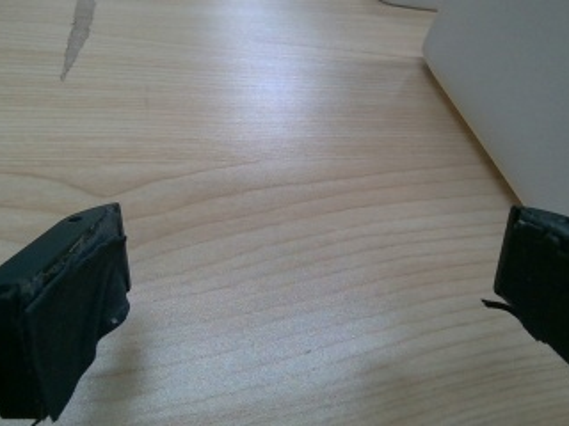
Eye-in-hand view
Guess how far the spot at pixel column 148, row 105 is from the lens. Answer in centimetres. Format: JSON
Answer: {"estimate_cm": 16.8}
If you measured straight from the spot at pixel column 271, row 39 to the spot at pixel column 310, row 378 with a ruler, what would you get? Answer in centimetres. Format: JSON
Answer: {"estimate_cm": 18.5}
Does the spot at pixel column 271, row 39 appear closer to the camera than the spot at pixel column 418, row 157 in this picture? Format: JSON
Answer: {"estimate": false}
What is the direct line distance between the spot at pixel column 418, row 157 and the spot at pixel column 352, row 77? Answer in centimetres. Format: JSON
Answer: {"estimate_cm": 6.4}
